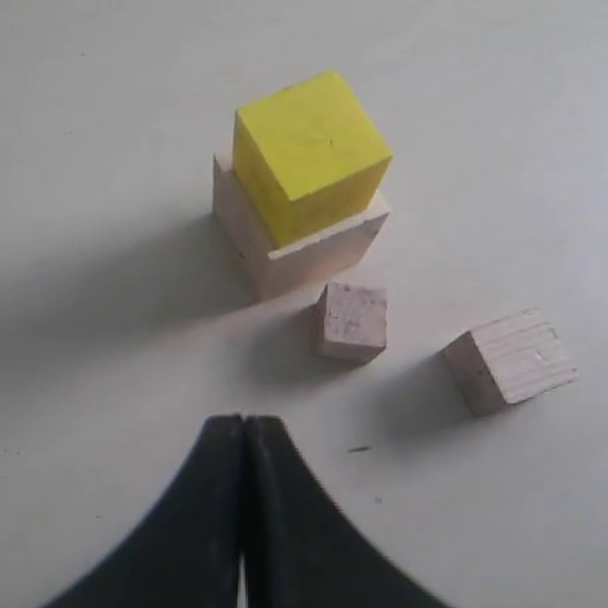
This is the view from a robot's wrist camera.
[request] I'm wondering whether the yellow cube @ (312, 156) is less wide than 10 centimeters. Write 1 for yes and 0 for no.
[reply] 1
